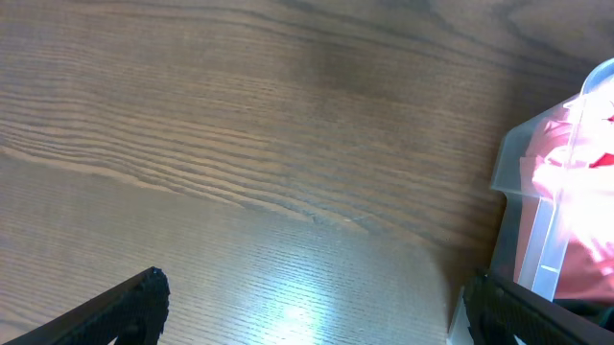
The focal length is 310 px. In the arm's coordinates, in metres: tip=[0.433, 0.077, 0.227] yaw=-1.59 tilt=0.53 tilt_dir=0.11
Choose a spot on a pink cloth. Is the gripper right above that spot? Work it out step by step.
Pink cloth: at (585, 202)
Where the gripper would land: (324, 219)
Offset right in the picture ≈ 0.187 m
Offset up in the picture ≈ 0.023 m
Picture right, in the arm's axes = (cos(yaw), sin(yaw)) = (cos(-1.59), sin(-1.59)) = (-0.019, -1.000)
Picture up, in the arm's axes = (-sin(yaw), cos(yaw)) = (1.000, -0.019)
Move = offset right * picture right + offset up * picture up = 0.187 * (-0.019, -1.000) + 0.023 * (1.000, -0.019) = (0.019, -0.187) m
Target = tip + move = (0.433, 0.077) + (0.019, -0.187) = (0.452, -0.110) m
Distance to move = sqrt(0.019^2 + (-0.187)^2) = 0.188 m
Lined up (within 0.02 m)? 0.188 >= 0.02, so no
